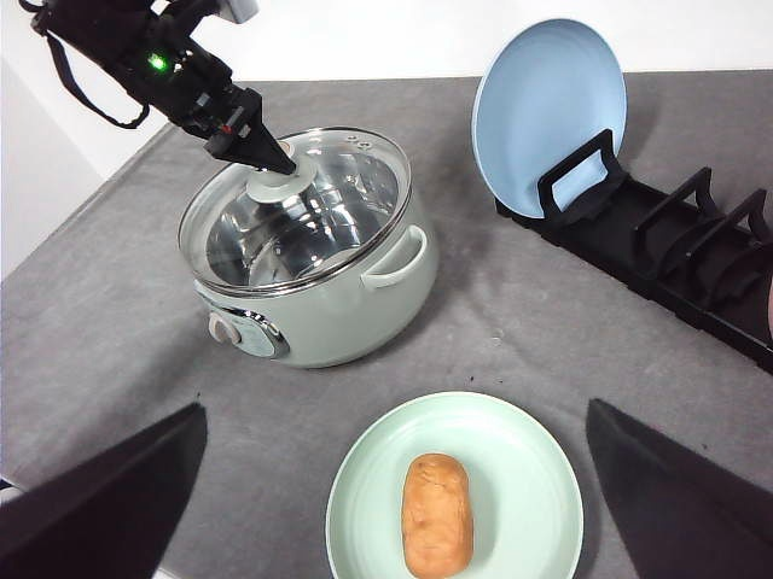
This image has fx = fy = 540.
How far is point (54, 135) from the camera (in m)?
1.511
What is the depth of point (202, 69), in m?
0.423
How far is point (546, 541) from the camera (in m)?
0.404
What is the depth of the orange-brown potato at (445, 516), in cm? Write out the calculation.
Actual size ≈ 5.1 cm
Opposite edges: (401, 516), (471, 516)
Size in the image = 471 - 401 = 70 px
Depth = focal length · actual size / size in the image = 540 · 5.1 / 70 = 39.3 cm
